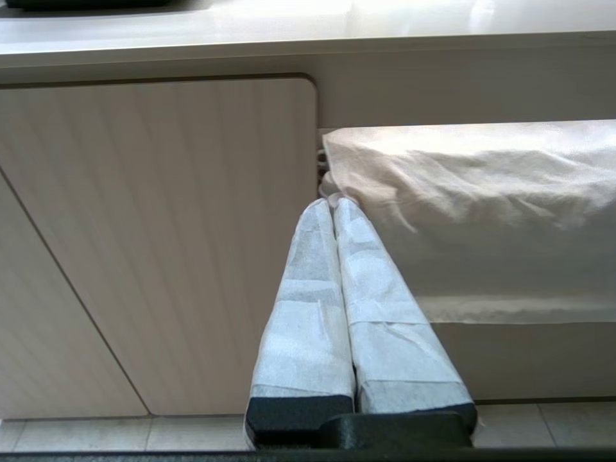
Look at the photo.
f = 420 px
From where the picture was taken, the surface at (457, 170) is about 802 millimetres away.
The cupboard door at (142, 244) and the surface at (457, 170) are 579 millimetres apart.
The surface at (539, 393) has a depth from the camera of 1040 millimetres.
